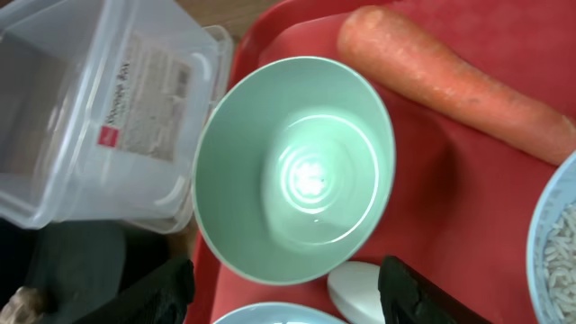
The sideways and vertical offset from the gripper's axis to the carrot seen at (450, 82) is 78 mm to the right and 48 mm up.
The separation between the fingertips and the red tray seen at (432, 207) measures 97 mm.
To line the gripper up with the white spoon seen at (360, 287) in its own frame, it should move 39 mm to the right and 52 mm down.
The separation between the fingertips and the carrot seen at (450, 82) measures 116 mm.
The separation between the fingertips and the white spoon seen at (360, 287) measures 76 mm.
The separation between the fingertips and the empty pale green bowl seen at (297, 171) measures 104 mm.
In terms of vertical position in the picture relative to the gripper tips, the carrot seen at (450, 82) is further up.
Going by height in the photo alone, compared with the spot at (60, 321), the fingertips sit higher.
